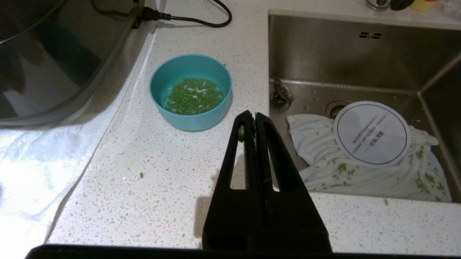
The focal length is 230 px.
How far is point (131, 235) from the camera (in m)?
0.267
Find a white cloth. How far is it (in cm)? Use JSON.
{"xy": [412, 180], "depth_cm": 54.0}
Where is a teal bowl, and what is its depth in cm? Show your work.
Location: (191, 66)
Endpoints: (150, 92), (231, 92)
Span in pixels = 231 - 150 = 81 px
Physical span ≈ 11.5 cm
Distance from the camera = focal length · physical span / span in pixels = 230 · 11.5 / 81 = 32.7 cm
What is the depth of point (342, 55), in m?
0.587
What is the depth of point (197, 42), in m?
0.439
